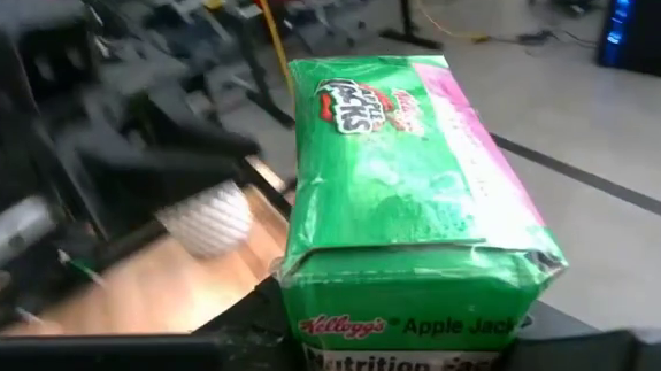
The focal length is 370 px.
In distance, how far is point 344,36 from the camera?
357.4 centimetres

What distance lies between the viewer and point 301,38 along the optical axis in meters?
3.632

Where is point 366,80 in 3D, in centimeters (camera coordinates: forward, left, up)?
(7.9, -0.8, 2.2)

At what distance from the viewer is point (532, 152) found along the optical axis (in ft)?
6.127

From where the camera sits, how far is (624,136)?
179.6 cm

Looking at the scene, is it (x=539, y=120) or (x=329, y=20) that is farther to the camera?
(x=329, y=20)

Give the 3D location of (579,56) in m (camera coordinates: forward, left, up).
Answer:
(2.432, -1.661, 0.858)

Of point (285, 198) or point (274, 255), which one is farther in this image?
point (285, 198)

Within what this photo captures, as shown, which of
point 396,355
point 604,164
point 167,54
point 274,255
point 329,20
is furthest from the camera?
point 329,20

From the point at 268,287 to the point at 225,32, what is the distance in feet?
11.297

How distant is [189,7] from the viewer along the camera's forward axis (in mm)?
2827

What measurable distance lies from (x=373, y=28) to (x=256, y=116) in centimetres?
151.6

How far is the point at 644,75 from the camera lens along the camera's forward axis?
2128 mm

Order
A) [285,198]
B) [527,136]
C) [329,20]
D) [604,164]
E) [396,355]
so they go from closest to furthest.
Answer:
[396,355], [285,198], [604,164], [527,136], [329,20]

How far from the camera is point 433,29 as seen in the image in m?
3.293

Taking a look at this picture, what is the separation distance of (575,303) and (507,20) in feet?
8.665

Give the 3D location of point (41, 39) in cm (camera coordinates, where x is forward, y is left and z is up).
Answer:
(18.2, 13.9, 7.0)

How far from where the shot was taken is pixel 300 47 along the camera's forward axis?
357.1 centimetres

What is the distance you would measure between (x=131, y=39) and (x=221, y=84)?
7.116 ft

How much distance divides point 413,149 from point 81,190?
0.170 metres

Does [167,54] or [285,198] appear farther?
[167,54]

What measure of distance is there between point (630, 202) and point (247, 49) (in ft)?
8.226

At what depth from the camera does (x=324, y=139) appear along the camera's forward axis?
0.067m
